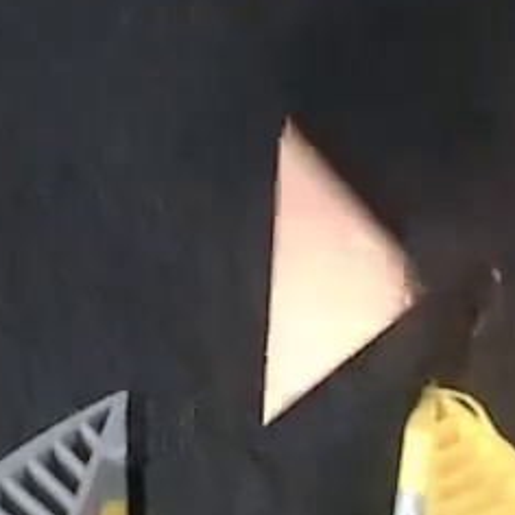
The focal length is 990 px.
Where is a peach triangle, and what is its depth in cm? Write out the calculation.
Location: (328, 278)
Edge pixels: (272, 270), (416, 278)
Span in the image = sqrt((416 - 272)^2 + (278 - 270)^2) = 144 px
Real span ≈ 2.2 cm
Depth = focal length * real span / span in the image = 990 * 2.2 / 144 = 15.1 cm
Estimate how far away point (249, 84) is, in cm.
15.9
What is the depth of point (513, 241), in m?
0.159
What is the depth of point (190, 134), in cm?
16.1
